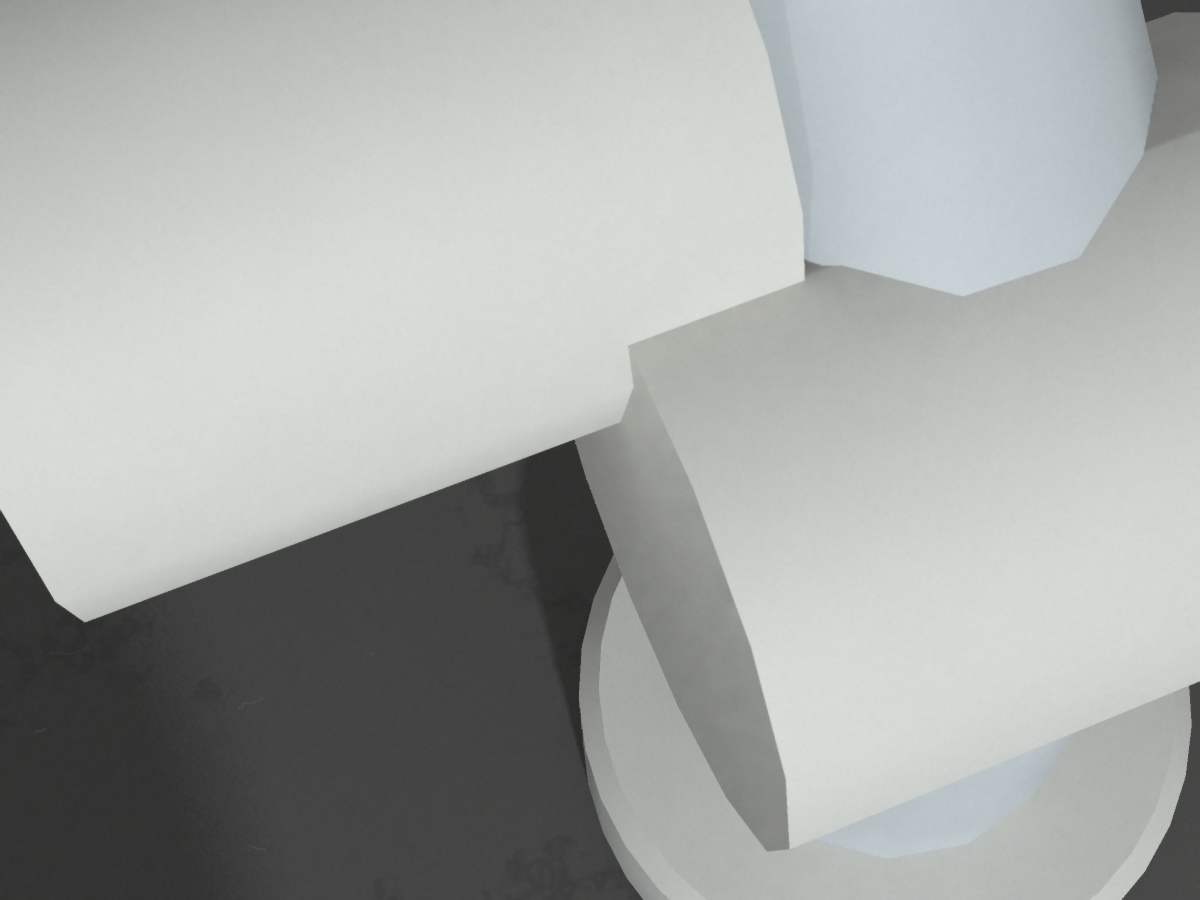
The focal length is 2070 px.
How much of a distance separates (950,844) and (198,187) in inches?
8.71

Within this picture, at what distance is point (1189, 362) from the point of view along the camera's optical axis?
0.255 meters

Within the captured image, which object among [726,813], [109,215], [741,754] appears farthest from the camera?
[726,813]

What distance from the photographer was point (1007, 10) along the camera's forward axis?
0.248 meters

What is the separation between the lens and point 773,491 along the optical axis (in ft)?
0.811

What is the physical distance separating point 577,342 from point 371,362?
0.086 feet

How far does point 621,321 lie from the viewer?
0.819 feet

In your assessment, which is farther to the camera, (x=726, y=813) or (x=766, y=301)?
(x=726, y=813)

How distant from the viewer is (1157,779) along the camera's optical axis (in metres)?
0.396

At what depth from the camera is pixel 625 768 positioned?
0.399 m

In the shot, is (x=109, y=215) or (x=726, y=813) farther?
(x=726, y=813)

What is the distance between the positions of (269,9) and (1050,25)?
0.309 feet

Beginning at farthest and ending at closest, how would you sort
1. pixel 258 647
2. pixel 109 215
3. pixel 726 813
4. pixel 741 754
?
1. pixel 258 647
2. pixel 726 813
3. pixel 741 754
4. pixel 109 215

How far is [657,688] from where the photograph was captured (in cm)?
40.5

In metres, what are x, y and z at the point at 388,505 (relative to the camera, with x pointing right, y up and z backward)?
(-0.028, -0.007, -0.273)

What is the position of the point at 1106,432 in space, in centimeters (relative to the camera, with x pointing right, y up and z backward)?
(6.2, 0.2, -25.4)

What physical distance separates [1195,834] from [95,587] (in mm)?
262

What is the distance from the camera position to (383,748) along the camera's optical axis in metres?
0.437

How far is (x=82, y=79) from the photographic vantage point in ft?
0.743

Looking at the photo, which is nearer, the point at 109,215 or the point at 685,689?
the point at 109,215

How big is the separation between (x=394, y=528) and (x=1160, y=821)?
0.570 feet

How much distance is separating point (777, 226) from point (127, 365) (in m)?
0.078

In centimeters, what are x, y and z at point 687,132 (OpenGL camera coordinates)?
(1.0, 3.7, -23.8)
